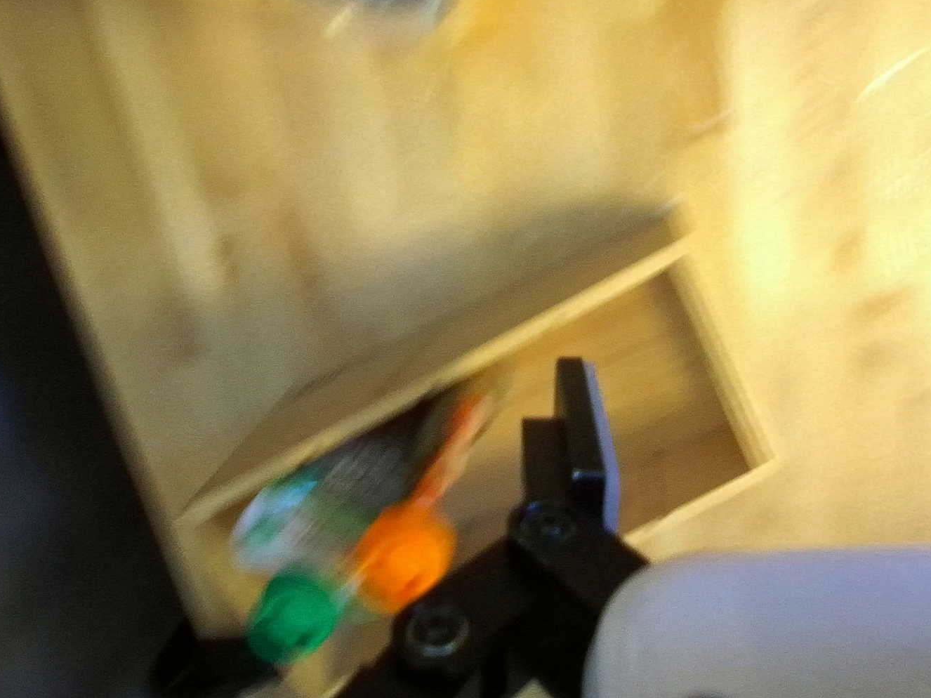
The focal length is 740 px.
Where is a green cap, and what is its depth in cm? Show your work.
Pixel: (294, 620)
Opposite edges: (259, 603), (327, 637)
Span in the image = √((327 - 259)² + (637 - 603)²) = 76 px
Actual span ≈ 3.0 cm
Distance = focal length · actual span / span in the image = 740 · 3.0 / 76 = 29.2 cm
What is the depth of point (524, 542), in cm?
10.3
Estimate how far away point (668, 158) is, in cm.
36.3
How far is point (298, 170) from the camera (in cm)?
39.4
